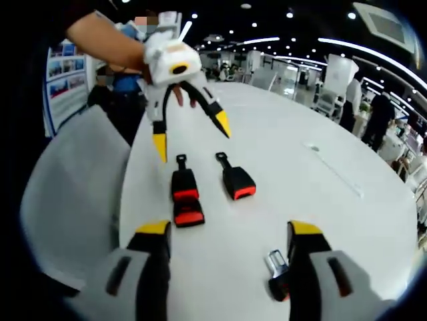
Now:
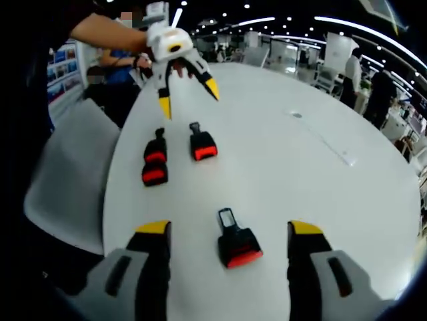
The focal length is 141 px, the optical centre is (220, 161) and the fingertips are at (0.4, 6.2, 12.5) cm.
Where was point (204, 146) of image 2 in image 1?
[244, 186]
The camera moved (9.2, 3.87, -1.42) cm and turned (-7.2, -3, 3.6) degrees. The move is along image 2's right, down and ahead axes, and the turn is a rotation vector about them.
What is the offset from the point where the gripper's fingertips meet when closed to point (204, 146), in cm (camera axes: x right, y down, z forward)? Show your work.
In image 1: (244, 186)
Lens distortion: small
With the camera's turn undone = (244, 186) rotated by (7.2, 3, -3.6) degrees = (252, 166)
Disparity in x = 252 - 204 = 48 px
Pixels from centre = 252 - 220 = 32 px
Depth = (focal length * move right - pixels from centre * move ahead) / disparity = (141 * 9.2 - 32 * (-1.42)) / 48 = (1297.2 - (-45.44)) / 48 = 1342.64 / 48 = 28.0 cm
Right of the camera ≈ -3.3 cm
Down from the camera ≈ -3.1 cm
From the fingertips = (right, down, depth) - fingertips = (-3.3, -3.1, 28.0) - (0.4, 6.2, 12.5) = (-3.7, -9.3, 15.5) cm
Would the fingertips close on that exact spot? no
